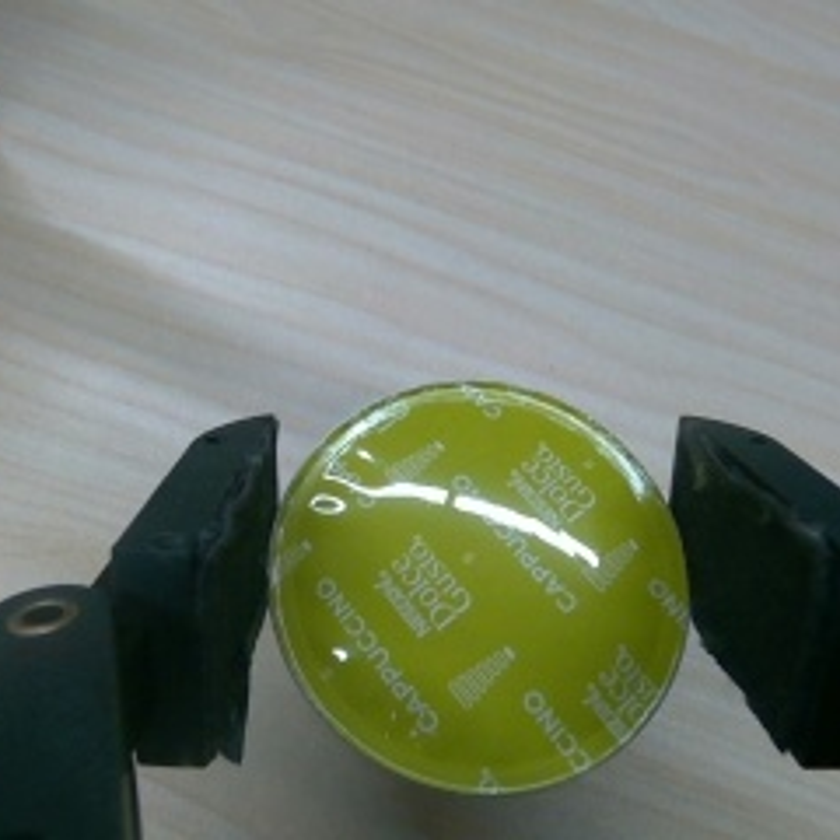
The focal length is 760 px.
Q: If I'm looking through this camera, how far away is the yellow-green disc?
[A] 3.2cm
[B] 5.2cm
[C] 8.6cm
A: [C]
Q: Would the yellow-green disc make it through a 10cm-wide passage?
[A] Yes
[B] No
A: [A]
